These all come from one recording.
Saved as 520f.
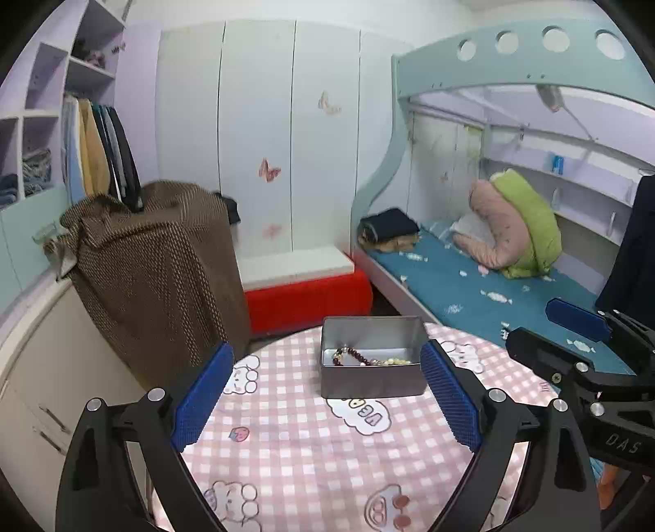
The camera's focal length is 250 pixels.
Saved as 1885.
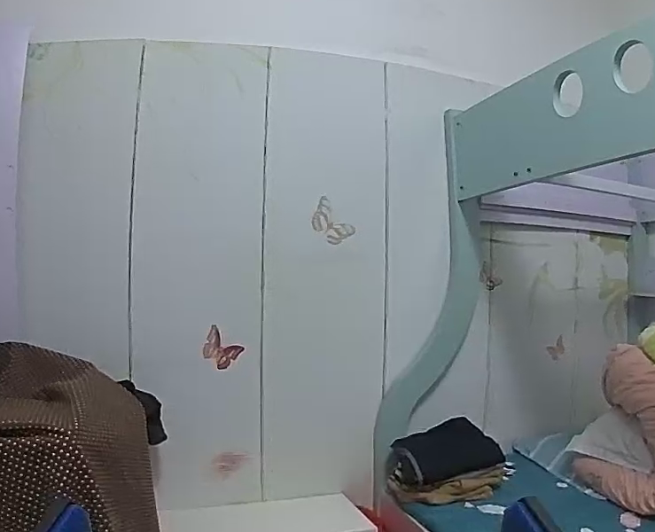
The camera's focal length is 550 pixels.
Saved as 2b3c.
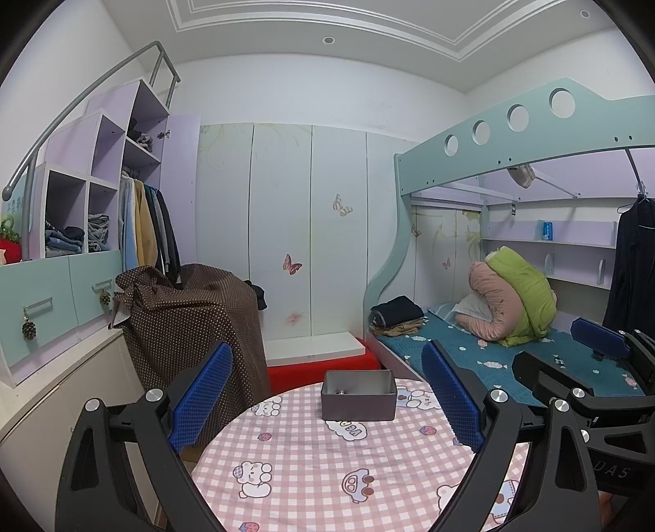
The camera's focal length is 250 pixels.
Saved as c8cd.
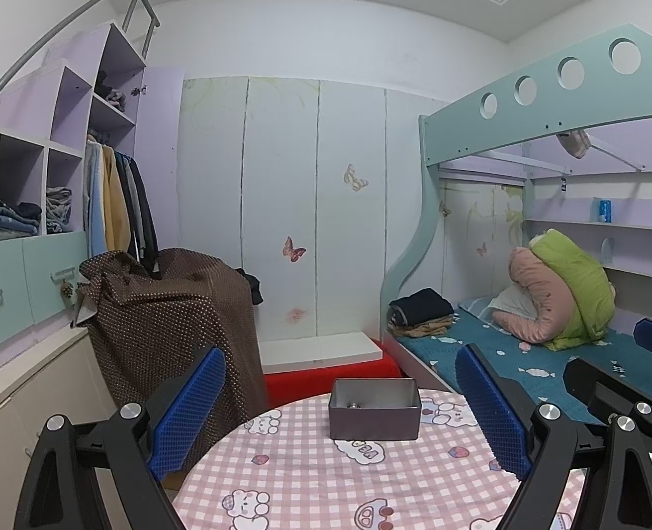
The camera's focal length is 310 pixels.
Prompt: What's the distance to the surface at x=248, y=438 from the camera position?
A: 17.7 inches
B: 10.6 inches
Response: A

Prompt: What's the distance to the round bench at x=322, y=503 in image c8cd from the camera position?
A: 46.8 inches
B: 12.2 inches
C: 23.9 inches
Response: B

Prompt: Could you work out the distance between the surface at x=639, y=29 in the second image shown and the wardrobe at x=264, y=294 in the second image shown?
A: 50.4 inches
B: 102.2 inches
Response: A

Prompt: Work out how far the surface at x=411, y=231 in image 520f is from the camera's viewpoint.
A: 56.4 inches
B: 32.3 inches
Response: A

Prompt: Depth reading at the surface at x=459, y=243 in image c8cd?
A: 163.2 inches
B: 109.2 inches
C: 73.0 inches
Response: C

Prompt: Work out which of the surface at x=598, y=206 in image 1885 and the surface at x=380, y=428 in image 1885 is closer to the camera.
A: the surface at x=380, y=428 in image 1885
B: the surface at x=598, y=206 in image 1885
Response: A

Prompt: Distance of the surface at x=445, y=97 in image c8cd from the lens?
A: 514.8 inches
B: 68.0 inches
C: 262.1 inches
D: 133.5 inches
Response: B

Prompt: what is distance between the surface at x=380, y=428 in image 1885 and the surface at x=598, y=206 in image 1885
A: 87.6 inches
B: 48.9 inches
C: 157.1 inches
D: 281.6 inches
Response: B

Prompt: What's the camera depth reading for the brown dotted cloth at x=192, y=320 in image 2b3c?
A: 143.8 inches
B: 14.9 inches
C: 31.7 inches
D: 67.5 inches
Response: C

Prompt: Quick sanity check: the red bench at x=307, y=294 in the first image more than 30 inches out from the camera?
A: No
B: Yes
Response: B

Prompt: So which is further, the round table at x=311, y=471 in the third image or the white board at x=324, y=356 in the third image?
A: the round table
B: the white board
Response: B

